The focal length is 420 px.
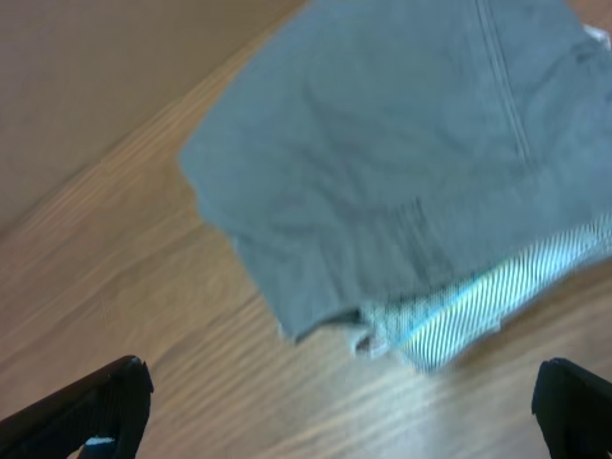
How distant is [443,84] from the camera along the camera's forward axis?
0.243 m

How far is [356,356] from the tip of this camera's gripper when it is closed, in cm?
24.6

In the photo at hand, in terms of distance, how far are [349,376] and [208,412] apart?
13.4 cm

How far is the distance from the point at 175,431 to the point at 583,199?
1.207 feet

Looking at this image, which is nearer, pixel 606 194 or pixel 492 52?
pixel 606 194

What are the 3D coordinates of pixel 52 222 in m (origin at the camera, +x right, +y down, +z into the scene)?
(-0.297, -0.008, 0.513)

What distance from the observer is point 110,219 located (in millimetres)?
477

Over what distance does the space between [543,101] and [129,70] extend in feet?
1.280

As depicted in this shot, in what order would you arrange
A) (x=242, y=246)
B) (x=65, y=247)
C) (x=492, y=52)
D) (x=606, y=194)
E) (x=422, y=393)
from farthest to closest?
(x=65, y=247) > (x=422, y=393) > (x=242, y=246) > (x=492, y=52) > (x=606, y=194)

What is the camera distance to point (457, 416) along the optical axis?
0.289 metres

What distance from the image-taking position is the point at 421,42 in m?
0.251

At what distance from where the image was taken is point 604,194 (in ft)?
0.577

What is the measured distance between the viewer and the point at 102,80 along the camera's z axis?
0.430 metres

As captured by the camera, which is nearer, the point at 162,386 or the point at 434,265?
the point at 434,265

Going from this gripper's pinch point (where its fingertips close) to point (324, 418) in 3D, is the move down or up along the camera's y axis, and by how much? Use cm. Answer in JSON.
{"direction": "down", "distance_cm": 11.5}

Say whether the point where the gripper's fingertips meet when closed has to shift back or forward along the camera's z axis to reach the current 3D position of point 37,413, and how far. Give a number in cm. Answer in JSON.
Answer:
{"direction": "back", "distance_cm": 2.6}

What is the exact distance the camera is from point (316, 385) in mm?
336

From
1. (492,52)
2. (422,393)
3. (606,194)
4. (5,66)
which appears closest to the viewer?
(606,194)

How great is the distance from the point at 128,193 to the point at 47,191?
0.122 meters

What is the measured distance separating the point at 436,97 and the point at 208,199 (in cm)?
16.8

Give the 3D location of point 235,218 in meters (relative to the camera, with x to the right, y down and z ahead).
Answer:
(-0.047, -0.007, 0.285)

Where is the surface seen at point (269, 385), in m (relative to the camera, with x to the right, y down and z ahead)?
(-0.030, 0.132, 0.352)

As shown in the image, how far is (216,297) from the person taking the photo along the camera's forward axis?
0.396 meters

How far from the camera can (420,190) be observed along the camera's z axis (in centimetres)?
23.9

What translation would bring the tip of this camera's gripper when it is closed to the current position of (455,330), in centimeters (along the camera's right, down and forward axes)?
(6.5, 1.5, 10.0)

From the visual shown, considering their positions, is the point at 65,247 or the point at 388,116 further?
the point at 65,247

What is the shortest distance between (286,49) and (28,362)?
0.427m
